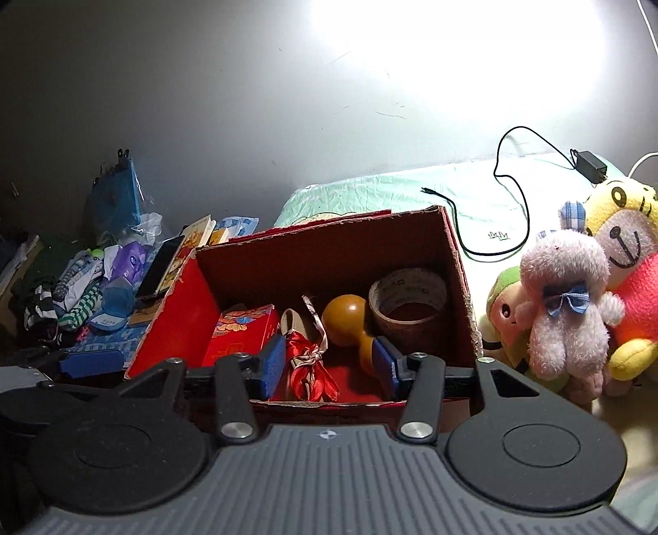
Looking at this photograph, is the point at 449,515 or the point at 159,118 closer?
the point at 449,515

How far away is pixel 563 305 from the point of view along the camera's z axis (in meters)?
0.184

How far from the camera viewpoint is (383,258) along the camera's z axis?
1.091ft

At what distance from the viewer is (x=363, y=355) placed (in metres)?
0.295

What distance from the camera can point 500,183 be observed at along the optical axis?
0.510m

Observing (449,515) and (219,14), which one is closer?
(449,515)

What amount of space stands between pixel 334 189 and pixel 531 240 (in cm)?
42.9

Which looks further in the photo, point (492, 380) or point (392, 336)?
point (392, 336)

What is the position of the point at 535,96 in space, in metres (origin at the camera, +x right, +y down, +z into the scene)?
(0.436, -0.358, 0.465)

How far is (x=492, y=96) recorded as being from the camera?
496 mm

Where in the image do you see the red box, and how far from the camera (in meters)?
(173,325), 0.305 meters

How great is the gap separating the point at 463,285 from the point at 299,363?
7.10 inches

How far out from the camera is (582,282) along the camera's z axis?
0.175m

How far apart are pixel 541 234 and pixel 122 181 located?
0.957 m

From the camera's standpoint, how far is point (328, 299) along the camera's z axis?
1.262 ft

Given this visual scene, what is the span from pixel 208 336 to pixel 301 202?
0.390 meters

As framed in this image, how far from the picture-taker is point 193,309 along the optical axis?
344mm

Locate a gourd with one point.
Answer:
(346, 319)

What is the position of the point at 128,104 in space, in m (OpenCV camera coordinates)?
(-0.543, -0.436, 0.611)
